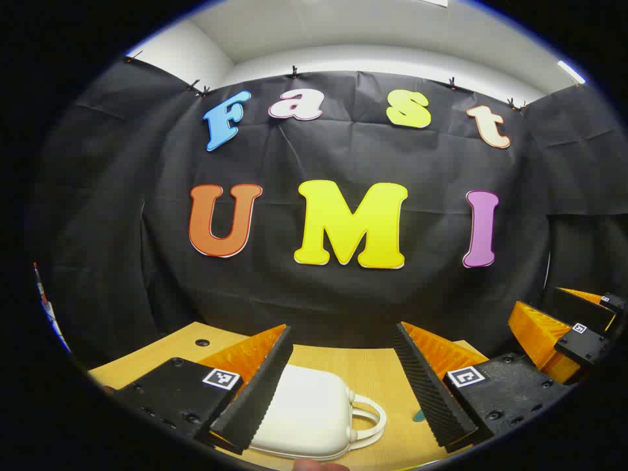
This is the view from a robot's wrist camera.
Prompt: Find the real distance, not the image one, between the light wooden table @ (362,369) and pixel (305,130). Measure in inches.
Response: approx. 34.2 inches

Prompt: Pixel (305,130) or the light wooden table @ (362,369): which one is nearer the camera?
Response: the light wooden table @ (362,369)

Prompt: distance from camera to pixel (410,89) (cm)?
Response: approx. 58.7 centimeters

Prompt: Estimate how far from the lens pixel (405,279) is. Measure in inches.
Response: approx. 22.1 inches

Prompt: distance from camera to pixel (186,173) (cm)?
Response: approx. 69.0 centimeters

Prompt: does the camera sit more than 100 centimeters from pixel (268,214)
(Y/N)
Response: N

